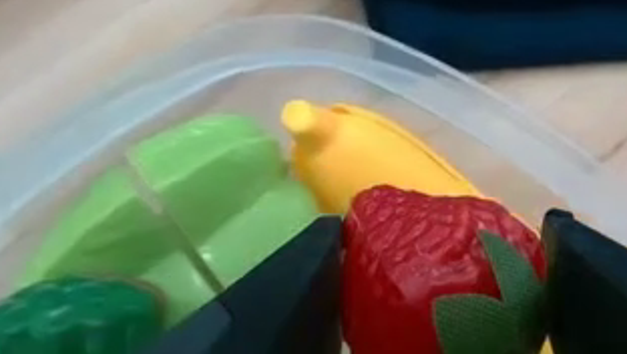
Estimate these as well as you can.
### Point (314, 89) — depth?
I'd estimate 22.3 centimetres.

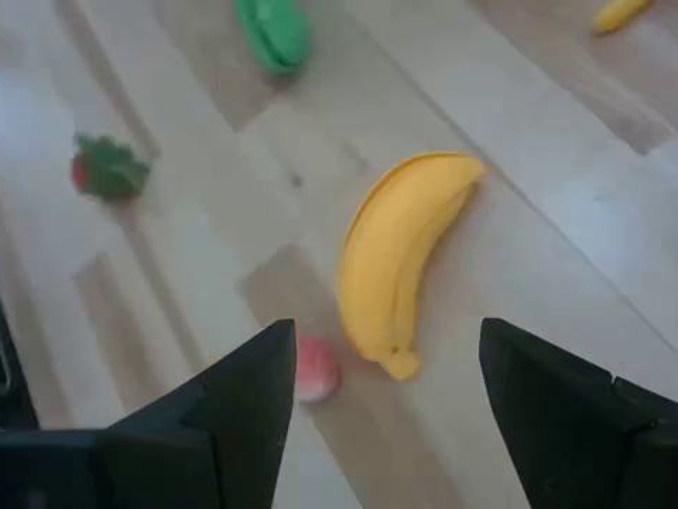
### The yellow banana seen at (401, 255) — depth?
I'd estimate 17.9 centimetres.

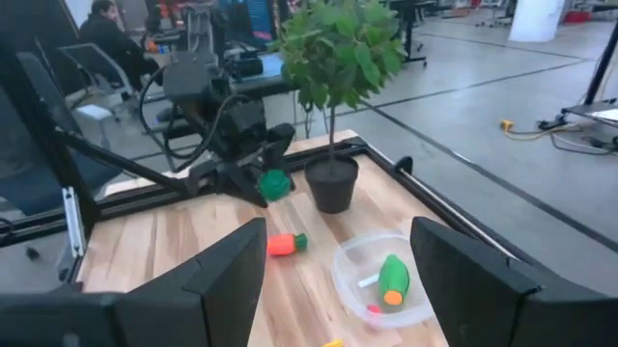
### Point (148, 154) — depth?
I'd estimate 286.1 centimetres.

